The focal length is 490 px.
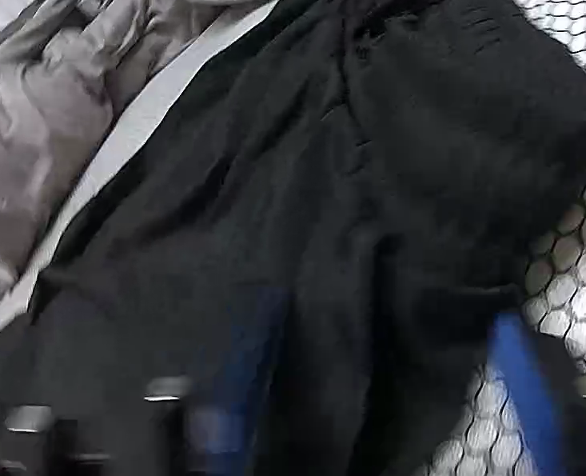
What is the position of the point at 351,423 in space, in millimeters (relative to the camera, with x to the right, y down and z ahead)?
(15, 52, 130)

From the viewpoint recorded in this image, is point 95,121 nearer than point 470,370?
No

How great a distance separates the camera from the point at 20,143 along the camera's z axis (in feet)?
2.63

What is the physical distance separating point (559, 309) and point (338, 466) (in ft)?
0.25

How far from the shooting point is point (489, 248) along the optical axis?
0.13 m

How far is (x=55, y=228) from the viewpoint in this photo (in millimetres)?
826

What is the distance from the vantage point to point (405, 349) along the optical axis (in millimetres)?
139

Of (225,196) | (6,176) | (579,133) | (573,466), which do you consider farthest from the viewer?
(6,176)

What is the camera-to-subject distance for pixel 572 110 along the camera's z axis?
0.12 metres

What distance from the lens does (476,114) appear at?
144 mm

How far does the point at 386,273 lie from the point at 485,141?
51 millimetres

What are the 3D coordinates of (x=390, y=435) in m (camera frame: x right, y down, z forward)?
(0.027, 0.059, 0.136)

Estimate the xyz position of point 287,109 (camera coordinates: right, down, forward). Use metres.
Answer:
(-0.004, -0.068, 0.255)

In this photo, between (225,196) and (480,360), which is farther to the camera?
(225,196)

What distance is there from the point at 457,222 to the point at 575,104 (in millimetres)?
50

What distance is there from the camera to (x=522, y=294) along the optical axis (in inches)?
5.29

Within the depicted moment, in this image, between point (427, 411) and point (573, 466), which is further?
point (427, 411)

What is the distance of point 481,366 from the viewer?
0.442 feet

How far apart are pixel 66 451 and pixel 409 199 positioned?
0.12 m

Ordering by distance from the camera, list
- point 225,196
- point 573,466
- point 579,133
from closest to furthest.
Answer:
point 573,466 < point 579,133 < point 225,196

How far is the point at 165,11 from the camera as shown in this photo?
2.995 ft

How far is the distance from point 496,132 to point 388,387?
8.4cm

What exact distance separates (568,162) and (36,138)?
912mm
